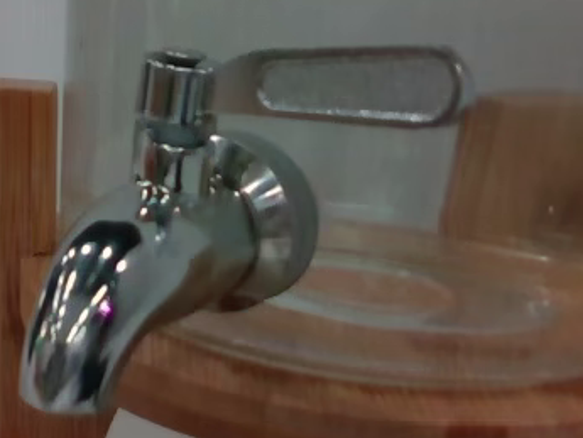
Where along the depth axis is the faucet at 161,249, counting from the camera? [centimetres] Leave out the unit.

16.3

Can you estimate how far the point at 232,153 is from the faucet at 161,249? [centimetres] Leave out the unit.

2.7

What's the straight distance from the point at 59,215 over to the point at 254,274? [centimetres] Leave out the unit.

8.0

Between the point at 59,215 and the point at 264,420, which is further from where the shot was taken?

point at 59,215

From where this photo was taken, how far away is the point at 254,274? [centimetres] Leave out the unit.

18.4

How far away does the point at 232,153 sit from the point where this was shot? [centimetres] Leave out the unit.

18.1

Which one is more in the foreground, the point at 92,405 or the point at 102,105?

point at 92,405

